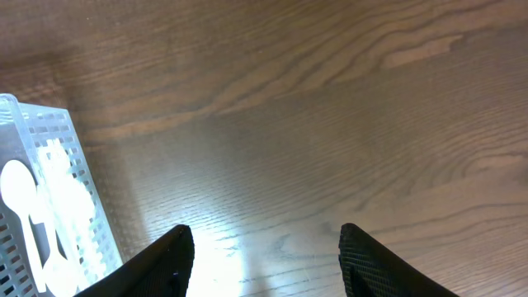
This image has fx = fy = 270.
Horizontally, the white spoon at (17, 182) is offset from the gripper to the left.
Ignoring sideways offset, the white spoon at (17, 182) is ahead of the fingertips along the gripper's pointing direction by 7.8 in.
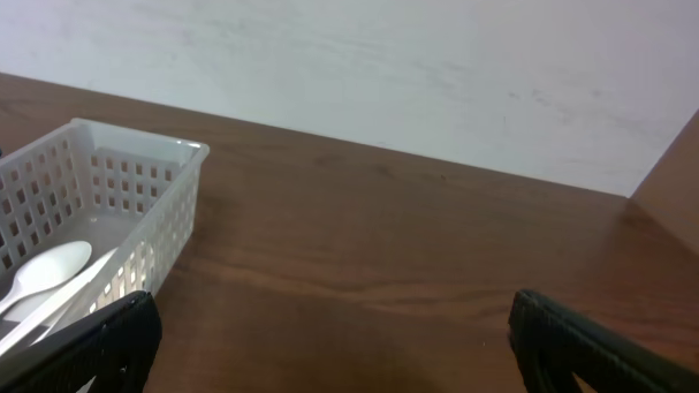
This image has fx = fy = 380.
Horizontally, the white basket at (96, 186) is offset from the gripper to the left.
Ignoring sideways offset, the white spoon at (55, 265) is ahead of the fingertips along the gripper's pointing direction by 6.5 in.
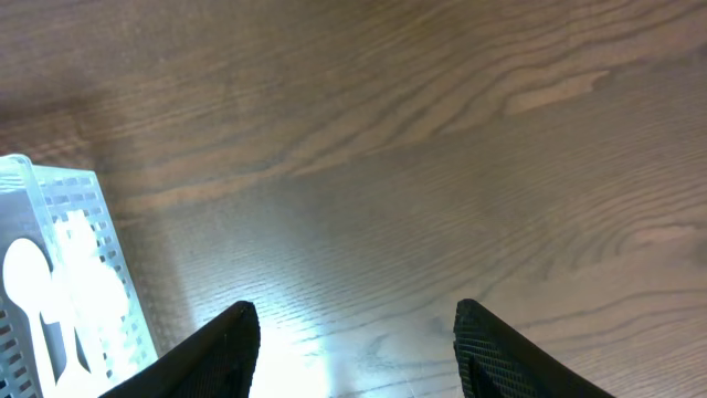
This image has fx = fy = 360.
Horizontally, the white spoon at (25, 266) is offset from the gripper to the left.
Ignoring sideways offset, the white spoon at (25, 266) is ahead of the fingertips along the gripper's pointing direction by 7.6 in.
